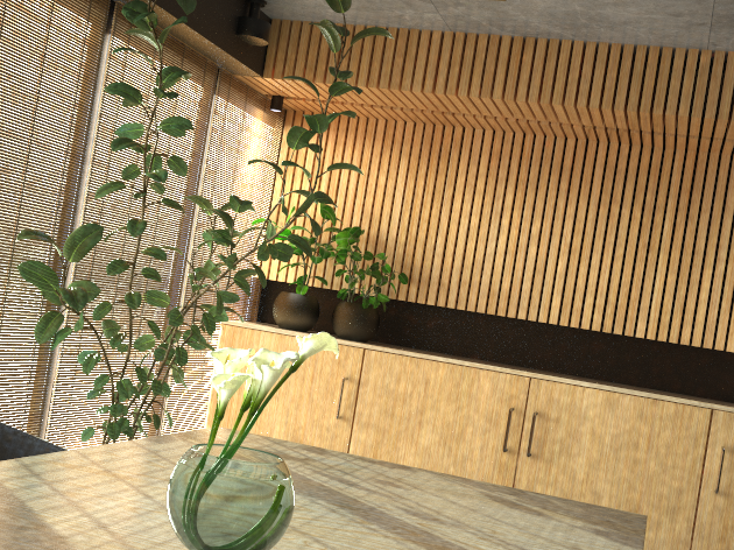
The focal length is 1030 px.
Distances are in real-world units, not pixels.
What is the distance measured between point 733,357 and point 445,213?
2405mm

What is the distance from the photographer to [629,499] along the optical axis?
7.08 m

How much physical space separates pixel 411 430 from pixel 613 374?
1.65 meters

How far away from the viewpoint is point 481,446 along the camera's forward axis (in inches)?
291

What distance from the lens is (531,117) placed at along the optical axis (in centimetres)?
740

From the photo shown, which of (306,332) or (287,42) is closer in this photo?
(287,42)

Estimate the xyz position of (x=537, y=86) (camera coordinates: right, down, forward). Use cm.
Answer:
(113, -125, 693)

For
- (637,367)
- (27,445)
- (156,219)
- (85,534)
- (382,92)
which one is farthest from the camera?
(637,367)

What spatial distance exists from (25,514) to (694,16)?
4.96 metres

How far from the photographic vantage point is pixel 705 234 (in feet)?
25.1

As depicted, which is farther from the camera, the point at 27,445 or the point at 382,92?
the point at 382,92

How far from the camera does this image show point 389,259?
8.29 meters

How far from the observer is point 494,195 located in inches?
327

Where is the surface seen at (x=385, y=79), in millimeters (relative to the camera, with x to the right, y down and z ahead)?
(124, -1356, 7221)

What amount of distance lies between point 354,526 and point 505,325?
5.43 metres

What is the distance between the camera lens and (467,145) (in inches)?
322

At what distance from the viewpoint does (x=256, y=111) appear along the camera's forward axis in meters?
8.09

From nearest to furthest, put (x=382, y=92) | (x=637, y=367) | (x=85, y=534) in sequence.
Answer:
(x=85, y=534) < (x=382, y=92) < (x=637, y=367)

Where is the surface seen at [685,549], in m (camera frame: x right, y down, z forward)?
(2.13, 1.84, 6.96)

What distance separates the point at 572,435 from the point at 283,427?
2.14 metres

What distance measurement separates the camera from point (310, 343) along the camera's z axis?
2391 mm

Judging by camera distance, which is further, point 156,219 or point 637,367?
point 637,367

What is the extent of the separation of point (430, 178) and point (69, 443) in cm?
359
